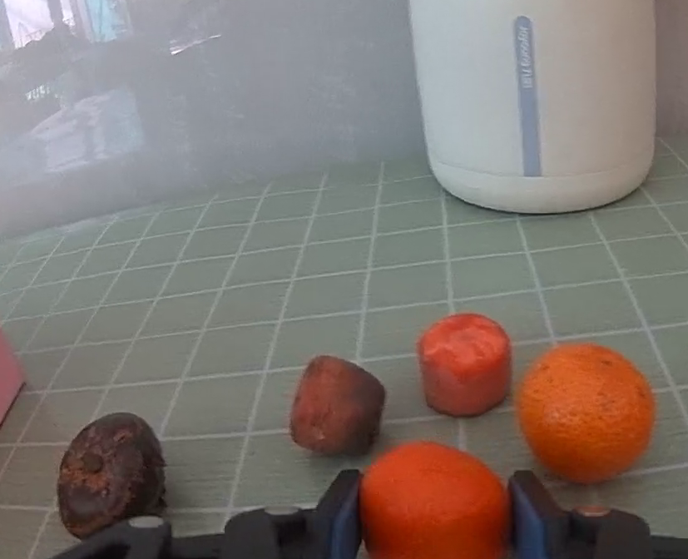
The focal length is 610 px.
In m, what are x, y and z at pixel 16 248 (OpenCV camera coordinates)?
(-0.250, -0.028, 0.424)

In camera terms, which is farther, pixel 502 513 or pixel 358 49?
pixel 358 49

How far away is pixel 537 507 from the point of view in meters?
0.098

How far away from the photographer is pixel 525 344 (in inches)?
8.66

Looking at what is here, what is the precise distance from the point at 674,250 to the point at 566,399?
14.5cm

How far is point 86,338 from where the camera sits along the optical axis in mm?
291

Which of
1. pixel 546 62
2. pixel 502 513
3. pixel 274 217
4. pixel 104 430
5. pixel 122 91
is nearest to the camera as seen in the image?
pixel 502 513

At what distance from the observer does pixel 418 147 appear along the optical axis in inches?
16.64

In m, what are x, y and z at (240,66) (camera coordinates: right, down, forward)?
(-0.075, -0.149, 0.414)

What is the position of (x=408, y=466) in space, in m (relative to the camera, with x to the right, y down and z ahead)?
(0.012, 0.037, 0.118)

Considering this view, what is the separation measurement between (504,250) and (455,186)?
58 millimetres

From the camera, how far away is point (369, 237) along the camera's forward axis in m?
0.317

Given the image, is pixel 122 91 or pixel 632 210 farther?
pixel 122 91

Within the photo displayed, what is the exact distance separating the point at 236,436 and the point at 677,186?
261mm

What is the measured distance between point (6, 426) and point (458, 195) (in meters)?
0.253

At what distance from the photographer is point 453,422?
195mm

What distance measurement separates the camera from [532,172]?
0.939 feet

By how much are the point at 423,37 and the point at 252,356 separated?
17.8 centimetres

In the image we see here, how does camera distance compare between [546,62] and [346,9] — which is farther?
[346,9]

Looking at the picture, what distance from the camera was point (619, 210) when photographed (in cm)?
29.2

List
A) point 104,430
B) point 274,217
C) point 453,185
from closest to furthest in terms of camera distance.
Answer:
point 104,430
point 453,185
point 274,217

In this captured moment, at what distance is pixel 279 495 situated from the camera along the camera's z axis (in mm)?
184

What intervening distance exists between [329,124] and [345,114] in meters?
0.014
